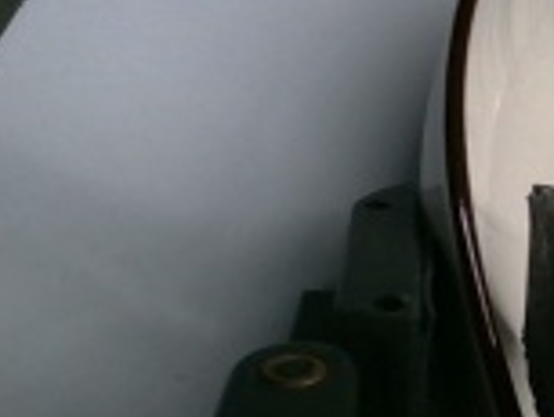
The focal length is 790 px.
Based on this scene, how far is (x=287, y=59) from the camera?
0.12m

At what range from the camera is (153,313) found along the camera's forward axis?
0.303 feet

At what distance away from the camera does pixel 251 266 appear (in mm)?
101

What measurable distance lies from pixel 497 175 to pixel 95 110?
0.06 meters

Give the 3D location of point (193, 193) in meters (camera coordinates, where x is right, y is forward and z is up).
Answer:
(-0.010, 0.102, 0.002)

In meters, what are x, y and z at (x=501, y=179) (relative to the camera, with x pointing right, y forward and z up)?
(0.033, 0.114, 0.004)

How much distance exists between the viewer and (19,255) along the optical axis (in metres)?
0.09

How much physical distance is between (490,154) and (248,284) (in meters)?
0.04

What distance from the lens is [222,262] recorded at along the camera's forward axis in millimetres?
99

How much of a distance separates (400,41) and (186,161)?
0.05 m

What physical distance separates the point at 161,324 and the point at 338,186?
1.36 inches

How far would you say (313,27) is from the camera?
0.411 feet

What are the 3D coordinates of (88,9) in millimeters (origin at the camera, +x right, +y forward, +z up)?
(-23, 106, 25)

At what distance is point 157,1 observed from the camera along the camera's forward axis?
112mm

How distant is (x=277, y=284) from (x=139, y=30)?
0.04 meters

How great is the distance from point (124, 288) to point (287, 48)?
4.7 cm

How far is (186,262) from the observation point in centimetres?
9.7

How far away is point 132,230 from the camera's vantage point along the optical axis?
96mm
